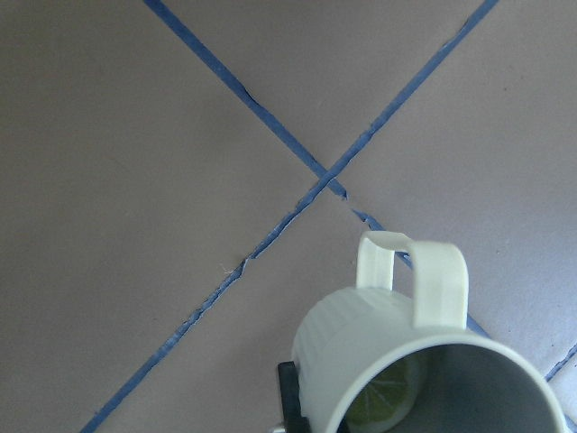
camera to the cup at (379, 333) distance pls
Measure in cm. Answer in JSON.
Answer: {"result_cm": 15.8}
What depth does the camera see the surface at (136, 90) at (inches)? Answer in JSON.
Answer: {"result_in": 13.4}
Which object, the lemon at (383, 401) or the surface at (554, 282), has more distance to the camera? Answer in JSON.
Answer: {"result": "surface at (554, 282)"}
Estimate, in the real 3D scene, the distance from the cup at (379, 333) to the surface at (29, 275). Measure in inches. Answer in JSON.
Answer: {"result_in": 12.6}
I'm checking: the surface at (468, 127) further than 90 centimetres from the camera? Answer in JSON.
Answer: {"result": false}
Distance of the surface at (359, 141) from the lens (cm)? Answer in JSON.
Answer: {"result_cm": 39.2}
